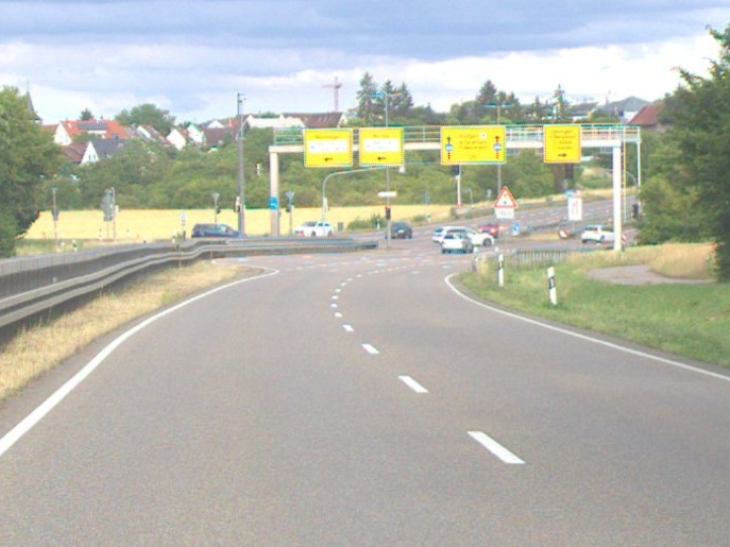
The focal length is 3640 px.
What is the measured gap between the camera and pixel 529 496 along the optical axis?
2135 cm

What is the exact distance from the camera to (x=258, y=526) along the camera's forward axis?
1916 cm

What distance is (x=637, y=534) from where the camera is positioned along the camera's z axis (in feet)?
61.7

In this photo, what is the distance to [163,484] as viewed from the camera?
72.7 ft

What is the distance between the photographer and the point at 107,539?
18359 mm

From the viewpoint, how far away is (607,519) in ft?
64.4

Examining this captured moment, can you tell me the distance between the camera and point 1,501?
20824 millimetres

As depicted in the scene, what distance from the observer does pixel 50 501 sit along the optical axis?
2092 centimetres

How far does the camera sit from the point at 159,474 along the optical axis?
2324 centimetres
